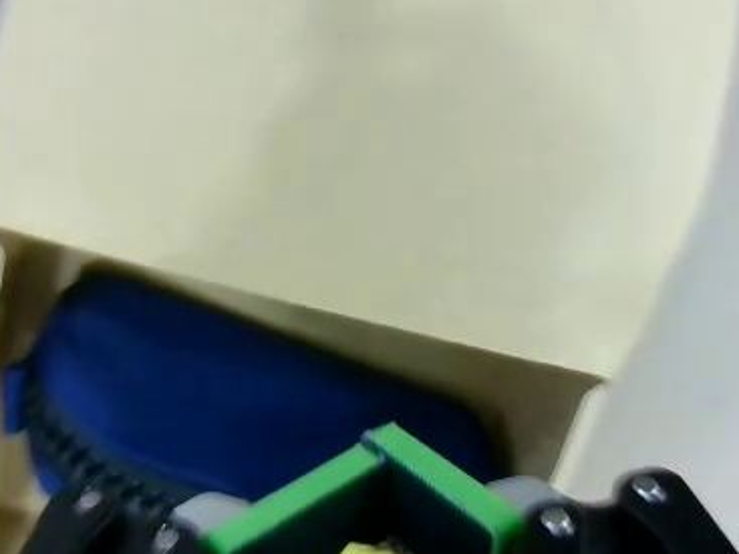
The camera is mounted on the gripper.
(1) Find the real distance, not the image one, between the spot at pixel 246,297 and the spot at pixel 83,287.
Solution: Around 7.5cm.
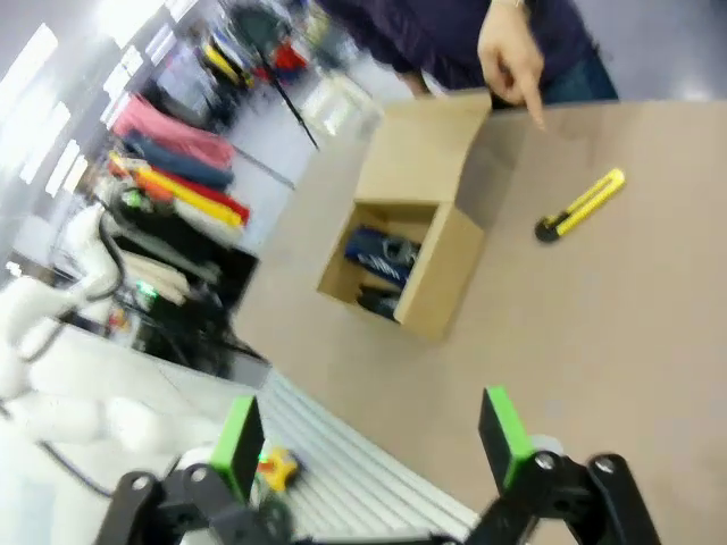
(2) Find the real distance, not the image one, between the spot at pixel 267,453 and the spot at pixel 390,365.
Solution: Around 54.2cm.
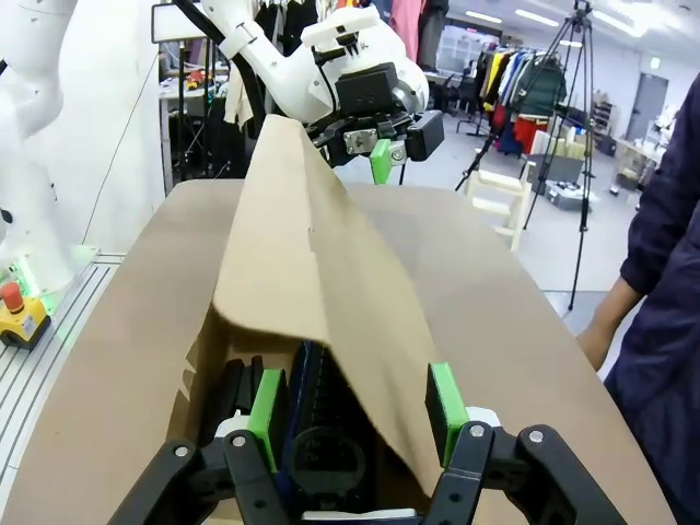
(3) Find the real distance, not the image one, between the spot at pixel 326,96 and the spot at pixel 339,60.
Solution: Around 5.3cm.
